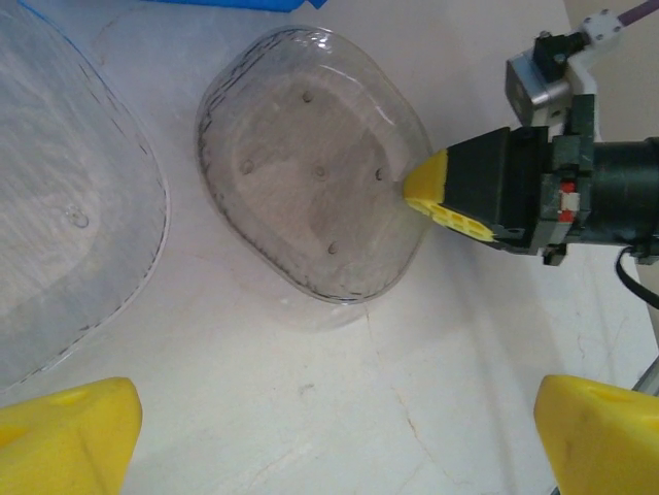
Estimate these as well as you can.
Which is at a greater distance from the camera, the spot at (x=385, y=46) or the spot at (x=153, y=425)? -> The spot at (x=385, y=46).
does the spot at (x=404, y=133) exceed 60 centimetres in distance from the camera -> No.
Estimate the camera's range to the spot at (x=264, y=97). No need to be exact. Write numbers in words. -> Twenty-three centimetres.
